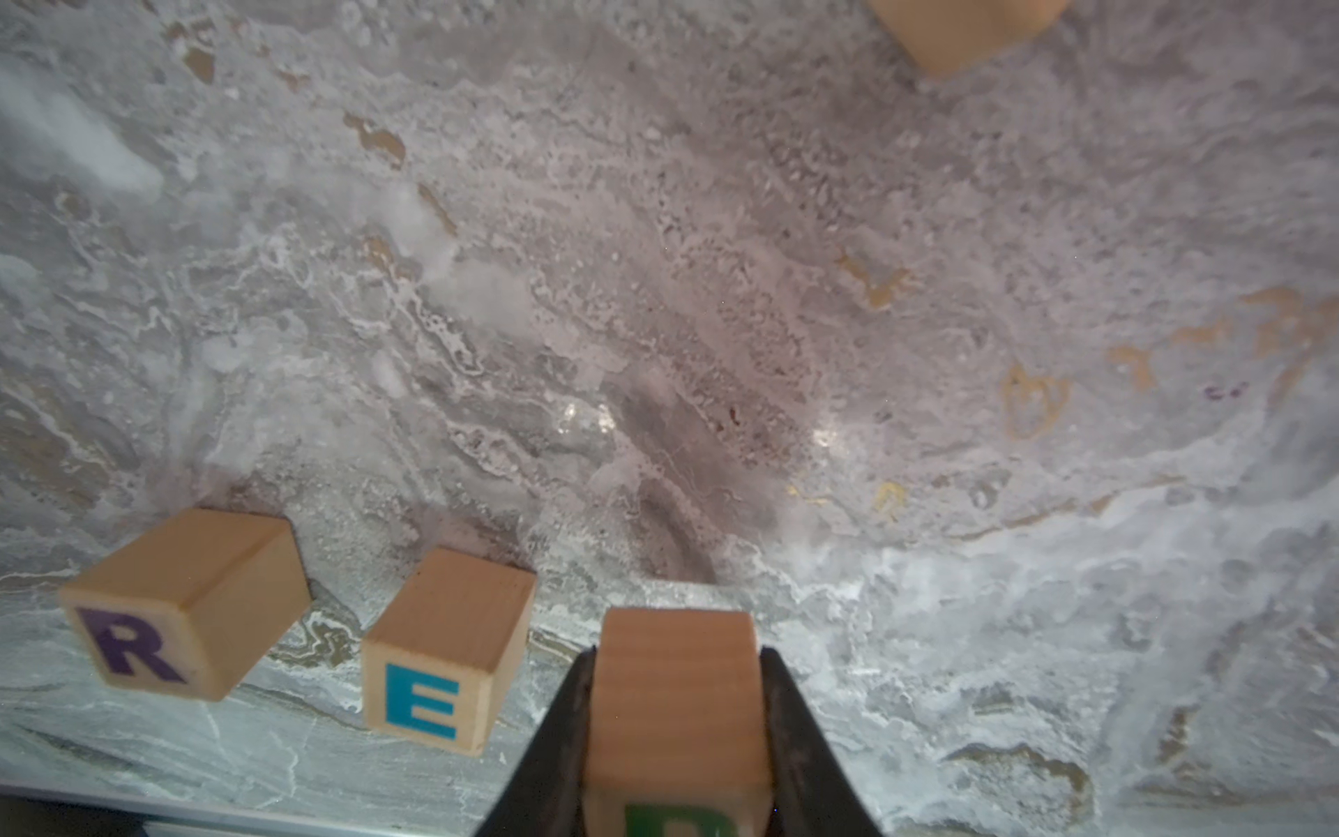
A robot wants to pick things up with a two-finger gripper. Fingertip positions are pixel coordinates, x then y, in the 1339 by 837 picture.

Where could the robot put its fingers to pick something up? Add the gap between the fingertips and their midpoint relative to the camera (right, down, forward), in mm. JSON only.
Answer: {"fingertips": [[375, 594], [567, 646]], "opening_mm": 53, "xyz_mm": [-53, 53, 127]}

